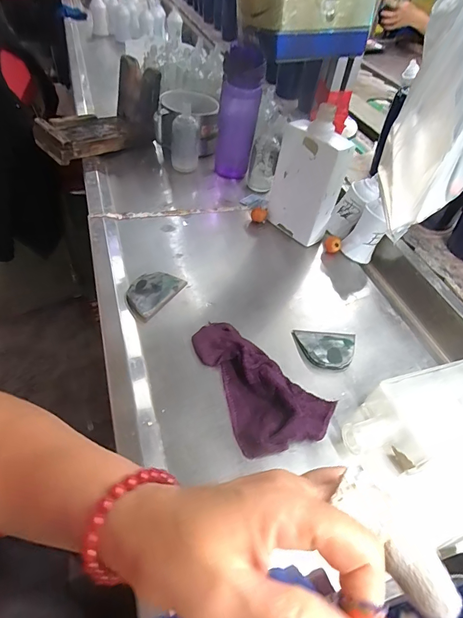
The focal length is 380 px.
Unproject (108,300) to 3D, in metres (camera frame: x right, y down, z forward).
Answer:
(-0.228, -0.016, 0.694)

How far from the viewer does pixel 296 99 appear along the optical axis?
1.043m

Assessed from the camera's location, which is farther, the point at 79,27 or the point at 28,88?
the point at 79,27

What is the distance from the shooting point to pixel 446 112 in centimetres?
37.9

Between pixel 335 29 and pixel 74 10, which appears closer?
pixel 335 29

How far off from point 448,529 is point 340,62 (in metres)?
0.596

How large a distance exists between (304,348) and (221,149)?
483 mm

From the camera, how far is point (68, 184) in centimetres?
115.3

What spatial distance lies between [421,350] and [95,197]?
22.65 inches

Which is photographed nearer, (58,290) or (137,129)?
(137,129)

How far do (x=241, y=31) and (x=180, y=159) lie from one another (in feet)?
0.938

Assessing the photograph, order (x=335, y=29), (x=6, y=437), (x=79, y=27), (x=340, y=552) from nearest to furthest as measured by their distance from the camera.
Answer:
(x=340, y=552), (x=6, y=437), (x=335, y=29), (x=79, y=27)

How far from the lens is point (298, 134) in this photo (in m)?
0.564

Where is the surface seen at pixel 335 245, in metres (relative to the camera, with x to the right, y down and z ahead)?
(0.177, -0.109, 0.640)

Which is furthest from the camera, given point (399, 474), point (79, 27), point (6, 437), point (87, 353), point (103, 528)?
point (79, 27)

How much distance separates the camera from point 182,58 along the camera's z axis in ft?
3.310

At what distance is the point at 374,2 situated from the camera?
476mm

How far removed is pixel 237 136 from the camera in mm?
746

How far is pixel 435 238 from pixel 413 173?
296 mm

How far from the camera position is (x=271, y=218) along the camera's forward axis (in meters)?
0.684

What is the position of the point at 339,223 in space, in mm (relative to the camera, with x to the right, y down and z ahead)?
(189, -149, 653)

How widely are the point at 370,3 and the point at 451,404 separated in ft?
1.633

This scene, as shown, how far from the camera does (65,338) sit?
1141 millimetres
